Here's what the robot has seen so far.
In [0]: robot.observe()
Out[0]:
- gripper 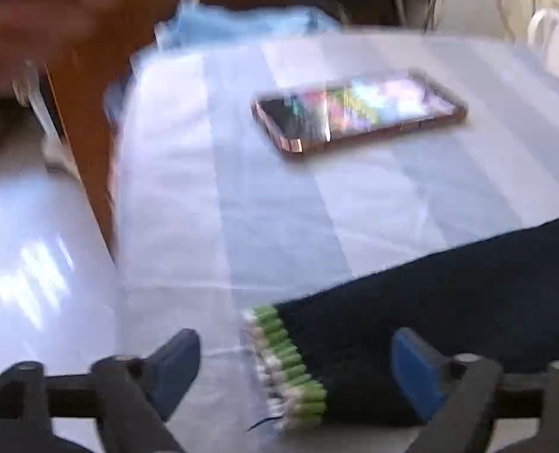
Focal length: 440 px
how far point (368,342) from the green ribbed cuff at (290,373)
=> ~42 mm
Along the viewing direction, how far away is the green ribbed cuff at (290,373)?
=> The green ribbed cuff at (290,373) sits about 175 mm away.
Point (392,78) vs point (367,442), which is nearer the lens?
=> point (367,442)
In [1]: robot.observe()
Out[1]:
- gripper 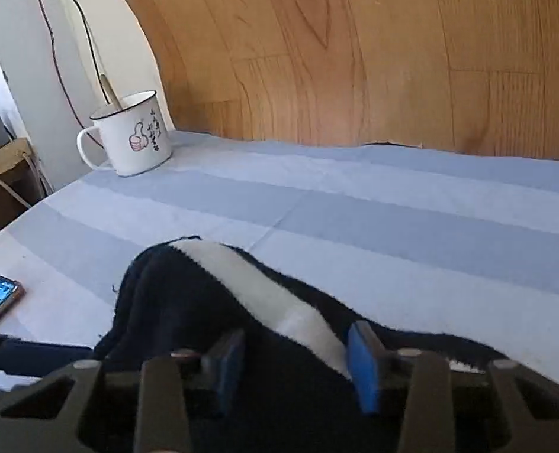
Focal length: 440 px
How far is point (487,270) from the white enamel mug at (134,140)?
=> I get 429 mm.
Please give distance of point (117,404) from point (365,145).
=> Roughly 421 mm in a straight line.
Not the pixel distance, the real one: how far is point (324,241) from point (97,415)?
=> I'd say 256 mm.
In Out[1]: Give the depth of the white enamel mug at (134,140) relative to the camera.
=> The white enamel mug at (134,140) sits about 515 mm away.
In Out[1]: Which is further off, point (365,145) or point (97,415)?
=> Point (365,145) is deeper.
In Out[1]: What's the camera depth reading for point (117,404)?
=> 80 mm or so.
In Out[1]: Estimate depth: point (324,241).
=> That's 318 mm.
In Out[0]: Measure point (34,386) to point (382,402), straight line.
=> roughly 135 mm
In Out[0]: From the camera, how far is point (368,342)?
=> It's about 195 mm away.
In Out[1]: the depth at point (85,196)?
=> About 515 mm.
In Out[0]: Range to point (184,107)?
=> It's roughly 396 mm from the lens.
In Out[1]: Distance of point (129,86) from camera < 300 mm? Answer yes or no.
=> No
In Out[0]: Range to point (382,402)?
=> Looks like 165 mm.
